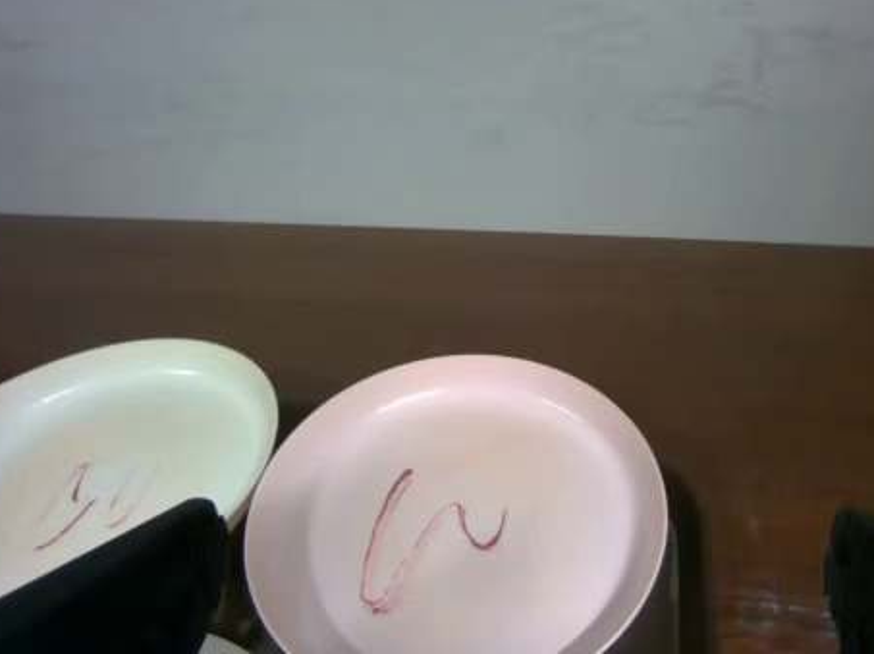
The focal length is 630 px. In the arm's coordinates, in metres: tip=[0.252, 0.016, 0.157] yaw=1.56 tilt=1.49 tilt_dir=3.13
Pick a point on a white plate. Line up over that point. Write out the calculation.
White plate: pixel (460, 512)
Going straight down, the gripper lands: below the picture
Offset right in the picture ≈ -0.030 m
Offset up in the picture ≈ 0.142 m
Picture right, in the arm's axes = (cos(yaw), sin(yaw)) = (cos(1.56), sin(1.56)) = (0.011, 1.000)
Picture up, in the arm's axes = (-sin(yaw), cos(yaw)) = (-1.000, 0.011)
Move = offset right × picture right + offset up × picture up = -0.030 × (0.011, 1.000) + 0.142 × (-1.000, 0.011) = (-0.142, -0.028) m
Target = tip + move = (0.252, 0.016) + (-0.142, -0.028) = (0.110, -0.012) m
Length of the move = √((-0.142)² + (-0.028)²) = 0.145 m
Already lined up (within 0.02 m)? 0.145 ≥ 0.02, so no
